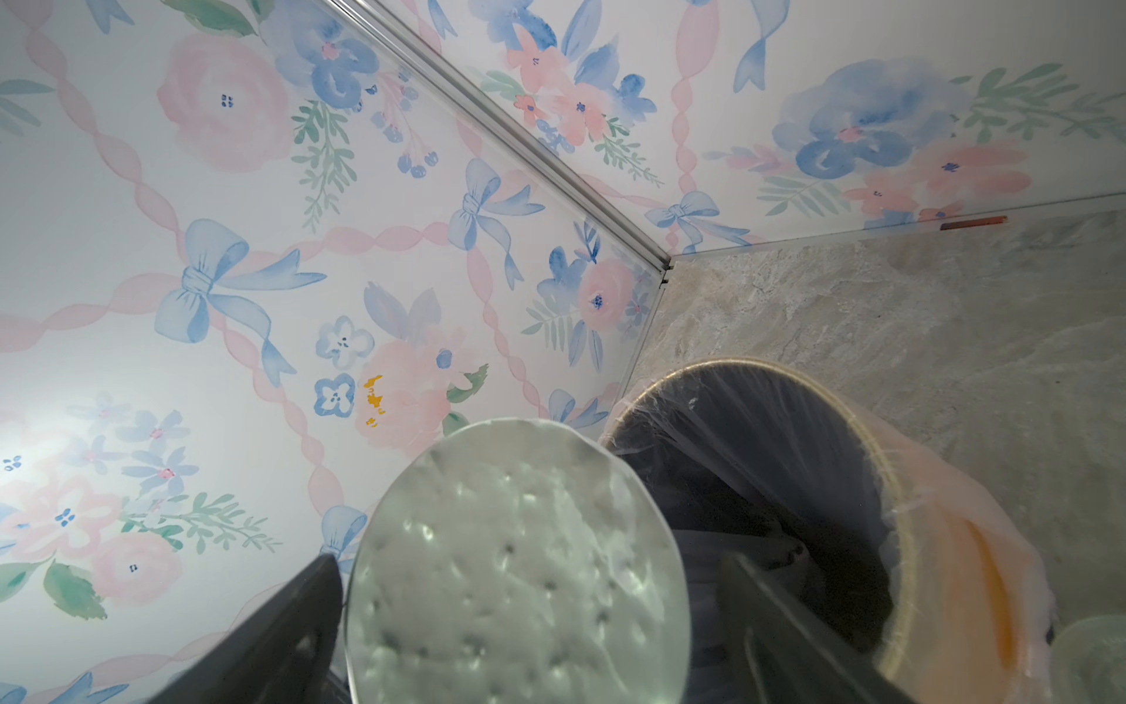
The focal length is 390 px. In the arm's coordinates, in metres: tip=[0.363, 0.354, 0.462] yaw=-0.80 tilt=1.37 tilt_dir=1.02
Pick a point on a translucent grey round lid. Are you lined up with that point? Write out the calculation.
Translucent grey round lid: at (518, 592)
Going straight down, the gripper lands at: (541, 577)
Error right in the picture ≈ -0.001 m
Error up in the picture ≈ -0.004 m
Picture right, in the arm's axes = (cos(yaw), sin(yaw)) = (cos(-0.80), sin(-0.80)) = (0.697, -0.717)
Picture up, in the arm's axes = (-sin(yaw), cos(yaw)) = (0.717, 0.697)
Move = error right × picture right + error up × picture up = -0.001 × (0.697, -0.717) + (-0.004) × (0.717, 0.697) = (-0.004, -0.002) m
Goal = tip + move = (0.363, 0.354) + (-0.004, -0.002) = (0.359, 0.352) m
Distance to move = √((-0.004)² + (-0.002)²) = 0.004 m
Lined up (within 0.02 m)? 0.004 < 0.02, so yes
